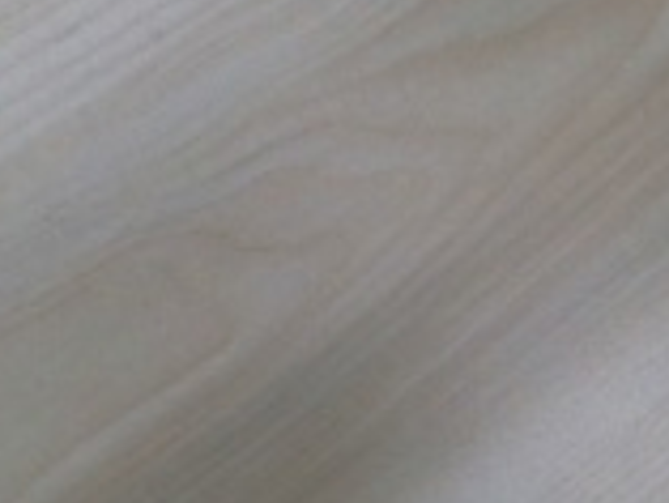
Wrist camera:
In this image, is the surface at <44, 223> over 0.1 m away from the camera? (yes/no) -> Yes
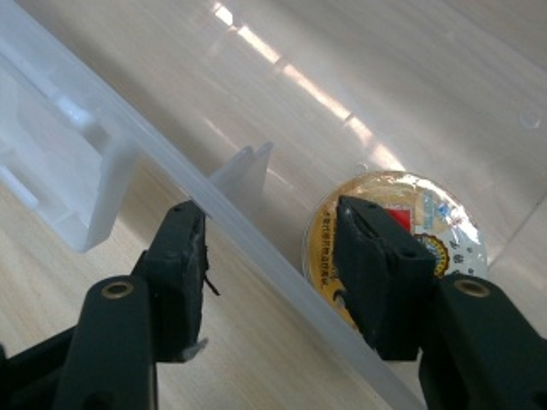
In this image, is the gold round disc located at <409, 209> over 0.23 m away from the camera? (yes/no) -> No
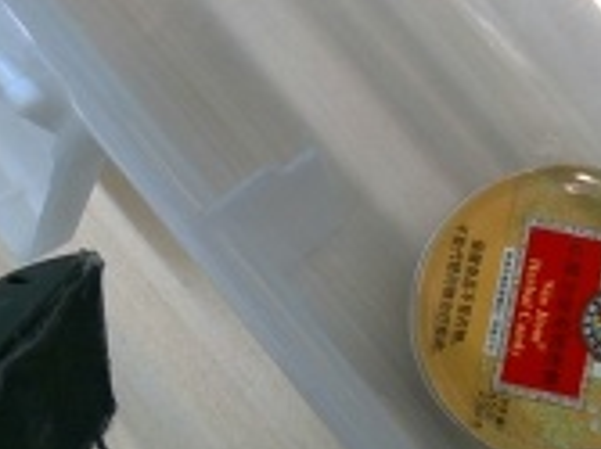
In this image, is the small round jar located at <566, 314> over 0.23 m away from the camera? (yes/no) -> No
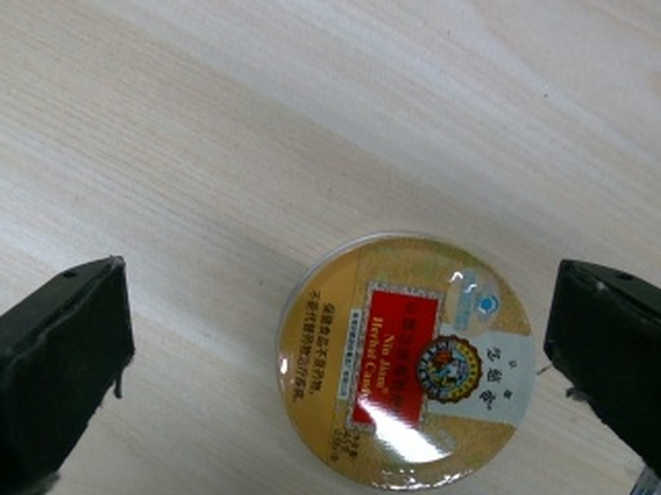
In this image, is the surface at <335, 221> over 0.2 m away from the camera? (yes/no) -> No
